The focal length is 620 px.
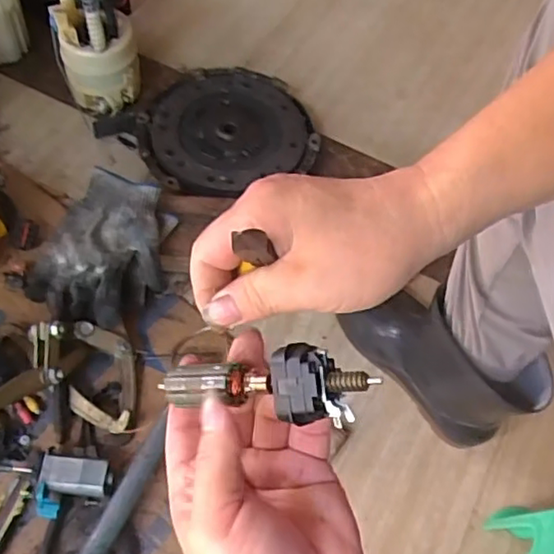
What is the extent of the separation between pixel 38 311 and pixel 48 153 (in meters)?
0.267

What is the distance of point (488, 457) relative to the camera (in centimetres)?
70.8

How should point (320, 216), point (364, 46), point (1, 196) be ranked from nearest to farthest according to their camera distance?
1. point (320, 216)
2. point (1, 196)
3. point (364, 46)

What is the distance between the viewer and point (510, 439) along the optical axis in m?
0.726

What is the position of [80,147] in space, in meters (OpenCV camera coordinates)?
(-0.289, -0.190, 0.911)

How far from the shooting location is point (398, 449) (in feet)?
2.346

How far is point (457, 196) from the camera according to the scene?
0.285 m

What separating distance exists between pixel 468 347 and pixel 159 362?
0.351 metres

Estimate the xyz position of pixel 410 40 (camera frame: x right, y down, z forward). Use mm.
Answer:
(219, -389, 1061)

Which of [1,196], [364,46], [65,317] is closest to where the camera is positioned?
[65,317]

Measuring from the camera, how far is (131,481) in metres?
0.621

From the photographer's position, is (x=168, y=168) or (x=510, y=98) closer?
(x=510, y=98)

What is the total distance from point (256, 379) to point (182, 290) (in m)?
0.498

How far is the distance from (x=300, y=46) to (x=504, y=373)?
68.0 centimetres

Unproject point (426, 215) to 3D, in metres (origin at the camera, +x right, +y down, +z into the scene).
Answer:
(0.066, -0.027, 0.283)

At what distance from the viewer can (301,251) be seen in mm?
283

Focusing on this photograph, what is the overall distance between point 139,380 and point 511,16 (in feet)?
2.821

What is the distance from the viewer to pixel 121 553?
62.0cm

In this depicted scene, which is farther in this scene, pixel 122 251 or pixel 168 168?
pixel 168 168

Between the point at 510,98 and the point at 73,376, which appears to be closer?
the point at 510,98

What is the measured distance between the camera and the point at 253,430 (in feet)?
1.073

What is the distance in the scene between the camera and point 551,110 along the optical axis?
0.283 meters

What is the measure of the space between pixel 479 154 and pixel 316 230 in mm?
80
